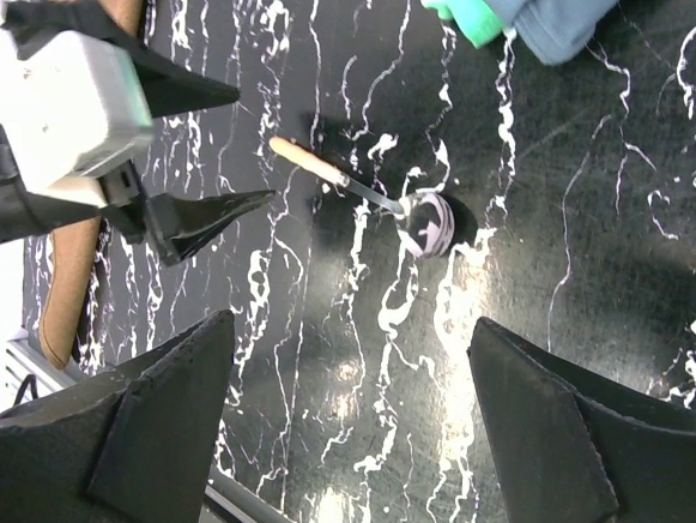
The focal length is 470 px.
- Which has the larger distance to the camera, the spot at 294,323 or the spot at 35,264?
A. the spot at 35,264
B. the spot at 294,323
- A
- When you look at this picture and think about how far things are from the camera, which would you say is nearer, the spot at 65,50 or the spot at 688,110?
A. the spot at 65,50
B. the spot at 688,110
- A
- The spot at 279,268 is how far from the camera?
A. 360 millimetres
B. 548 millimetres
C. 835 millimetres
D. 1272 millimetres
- A
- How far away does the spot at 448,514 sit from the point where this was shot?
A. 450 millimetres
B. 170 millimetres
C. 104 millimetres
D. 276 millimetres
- D
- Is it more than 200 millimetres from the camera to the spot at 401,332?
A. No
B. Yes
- B
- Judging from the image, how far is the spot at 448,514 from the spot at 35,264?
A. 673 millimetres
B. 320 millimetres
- A
